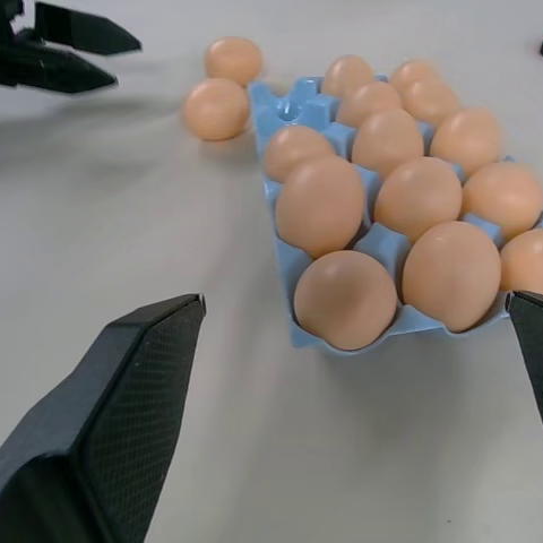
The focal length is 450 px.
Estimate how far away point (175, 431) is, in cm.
8.4
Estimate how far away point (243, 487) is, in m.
0.15
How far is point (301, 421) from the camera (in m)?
0.17
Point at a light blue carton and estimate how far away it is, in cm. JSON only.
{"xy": [309, 108], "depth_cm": 29.0}
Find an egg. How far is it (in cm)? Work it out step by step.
Pixel: (344, 300)
Edge pixels: (303, 274), (389, 322)
Span in pixels = √((389 - 303)² + (322 - 274)²) = 98 px
True span ≈ 3.9 cm
Distance from the camera = focal length × true span / span in pixels = 450 × 3.9 / 98 = 17.9 cm
